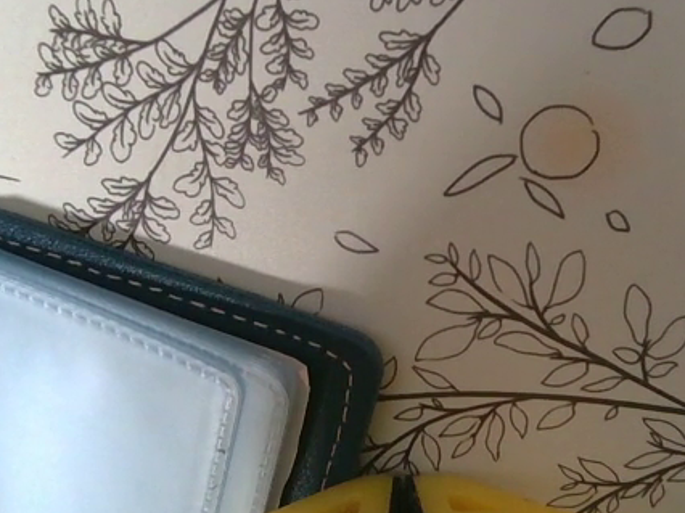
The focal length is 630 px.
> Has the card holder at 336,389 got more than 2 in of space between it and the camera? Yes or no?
Yes
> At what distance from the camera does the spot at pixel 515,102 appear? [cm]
Approximately 7.1 cm
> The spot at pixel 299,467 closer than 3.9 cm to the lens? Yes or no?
No
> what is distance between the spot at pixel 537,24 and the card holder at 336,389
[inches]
Approximately 2.0 in
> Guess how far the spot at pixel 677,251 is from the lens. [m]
Approximately 0.072 m
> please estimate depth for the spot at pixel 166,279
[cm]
Approximately 8.7 cm
